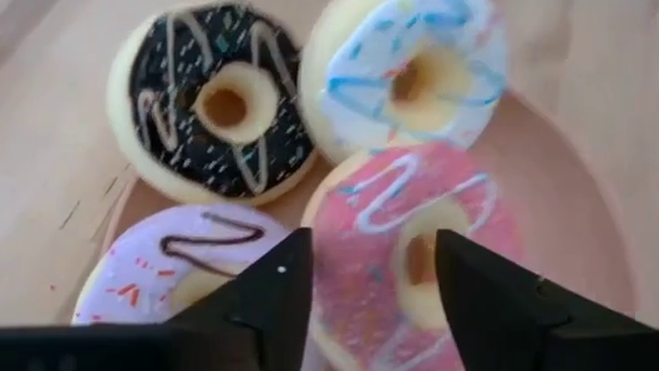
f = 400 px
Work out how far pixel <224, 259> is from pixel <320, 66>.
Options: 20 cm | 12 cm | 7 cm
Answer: 7 cm
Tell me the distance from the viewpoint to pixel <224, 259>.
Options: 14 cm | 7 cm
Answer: 14 cm
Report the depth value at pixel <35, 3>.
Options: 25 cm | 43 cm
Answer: 25 cm
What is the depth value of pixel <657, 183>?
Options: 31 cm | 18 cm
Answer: 18 cm
